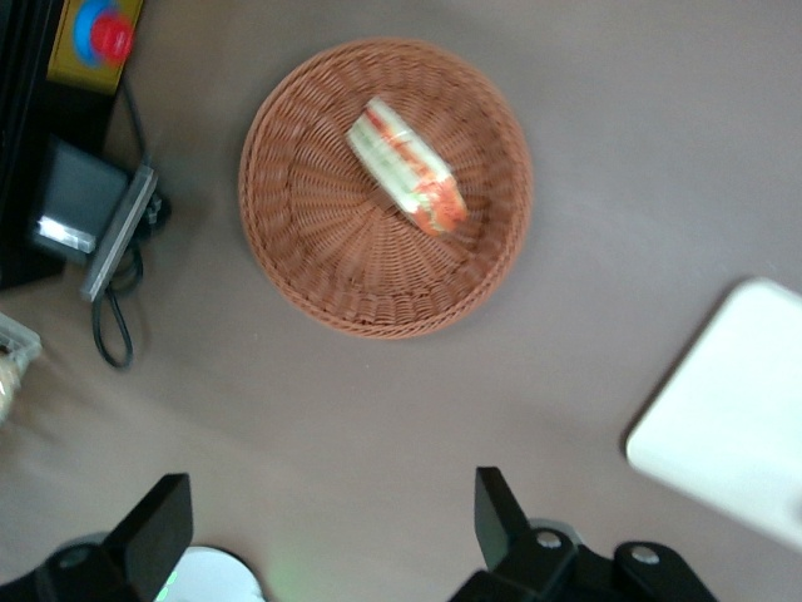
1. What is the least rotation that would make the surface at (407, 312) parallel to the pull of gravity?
33°
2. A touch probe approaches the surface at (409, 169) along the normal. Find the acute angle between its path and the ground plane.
45°
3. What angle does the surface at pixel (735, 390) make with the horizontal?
0°
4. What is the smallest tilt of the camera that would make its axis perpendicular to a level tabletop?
15°
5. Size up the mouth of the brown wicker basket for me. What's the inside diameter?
0.274 m
